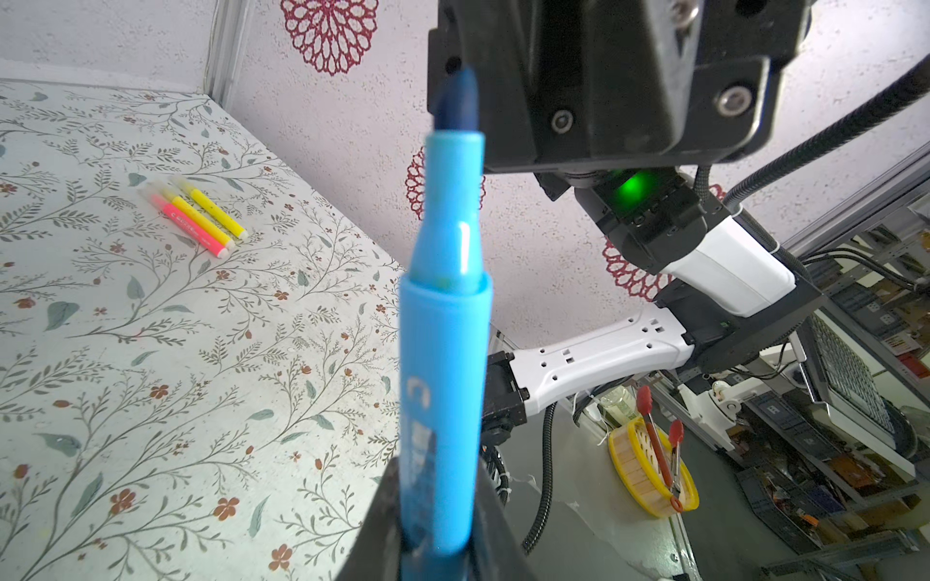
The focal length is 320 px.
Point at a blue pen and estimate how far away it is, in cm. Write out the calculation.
Pixel: (447, 281)
Edges: (399, 324), (489, 324)
Size in the image = 489 - 399 = 90 px
True size ≈ 1.4 cm
Depth = focal length · true size / size in the image = 320 · 1.4 / 90 = 5.0 cm
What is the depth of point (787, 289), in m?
0.301
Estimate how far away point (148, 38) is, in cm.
57.7
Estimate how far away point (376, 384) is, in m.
0.464
